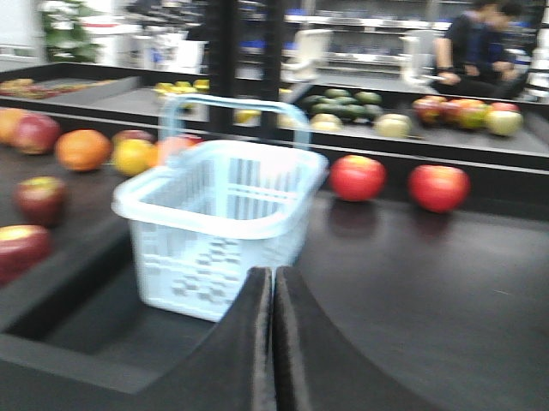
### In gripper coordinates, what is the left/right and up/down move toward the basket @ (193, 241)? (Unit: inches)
Left by 3.2 inches, down by 5.7 inches

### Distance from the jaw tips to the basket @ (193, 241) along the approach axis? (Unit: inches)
12.2 inches

